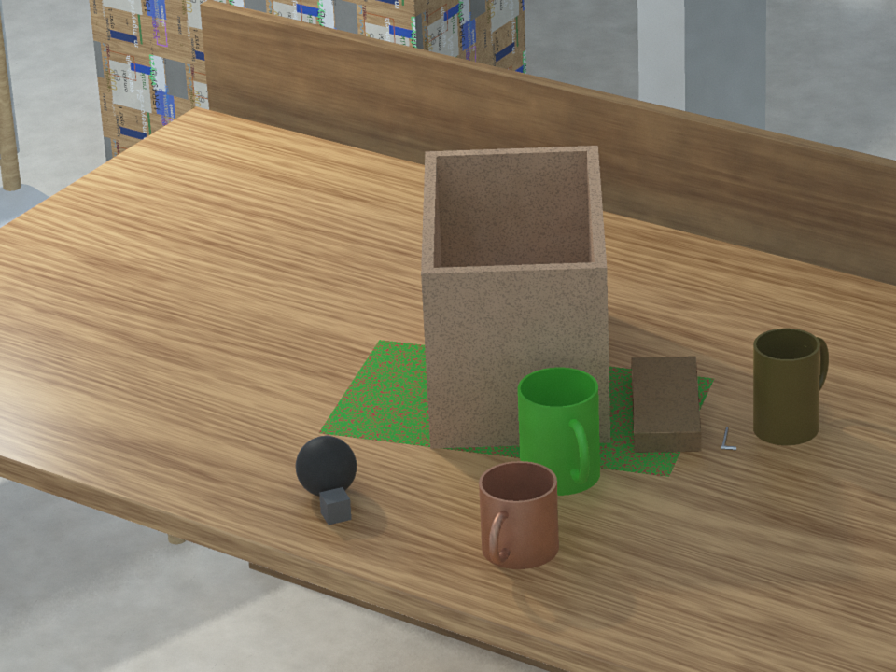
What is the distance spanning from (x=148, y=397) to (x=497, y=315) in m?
0.46

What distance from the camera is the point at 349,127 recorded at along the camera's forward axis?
13.995ft

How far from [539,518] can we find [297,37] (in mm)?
1155

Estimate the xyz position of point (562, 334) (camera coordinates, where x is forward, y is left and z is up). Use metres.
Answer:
(3.468, -0.124, 0.002)

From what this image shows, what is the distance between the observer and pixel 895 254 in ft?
12.65

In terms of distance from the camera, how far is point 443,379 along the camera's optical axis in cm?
349.7

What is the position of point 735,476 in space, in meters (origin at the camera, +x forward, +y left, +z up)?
(3.463, -0.313, -0.153)

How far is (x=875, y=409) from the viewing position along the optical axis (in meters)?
3.57

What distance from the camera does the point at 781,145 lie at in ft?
12.73

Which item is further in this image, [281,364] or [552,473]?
[281,364]

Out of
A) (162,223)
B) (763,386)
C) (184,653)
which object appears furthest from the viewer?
(184,653)

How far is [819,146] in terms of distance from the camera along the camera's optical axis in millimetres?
3862

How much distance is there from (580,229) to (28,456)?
695 mm

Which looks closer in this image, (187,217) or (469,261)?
(469,261)

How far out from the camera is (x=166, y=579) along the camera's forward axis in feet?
15.59

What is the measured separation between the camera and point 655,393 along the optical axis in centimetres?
357.4

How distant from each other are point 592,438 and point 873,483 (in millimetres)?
307
